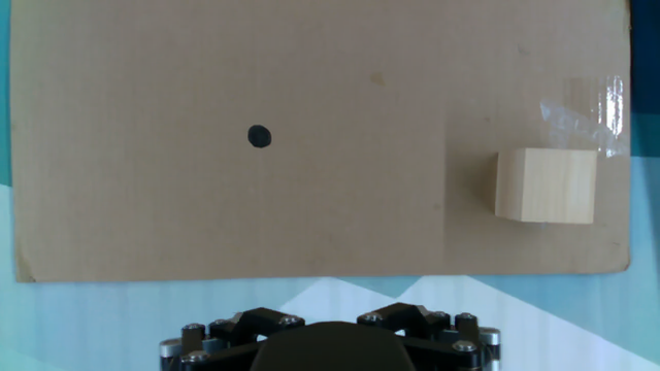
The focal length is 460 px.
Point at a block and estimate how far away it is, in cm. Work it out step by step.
Location: (547, 176)
Opposite edges: (544, 221), (547, 148)
Size in the image = sqrt((547 - 544)^2 + (221 - 148)^2) = 73 px
Real size: about 6.0 cm
Distance = focal length * real size / size in the image = 460 * 6.0 / 73 = 37.8 cm
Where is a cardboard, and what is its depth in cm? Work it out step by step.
Location: (393, 88)
Opposite edges: (12, 140), (551, 140)
Size in the image = 551 - 12 = 539 px
Real size: about 50.3 cm
Distance = focal length * real size / size in the image = 460 * 50.3 / 539 = 42.9 cm
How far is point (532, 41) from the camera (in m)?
0.440
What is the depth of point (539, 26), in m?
0.440
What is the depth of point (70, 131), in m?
0.434
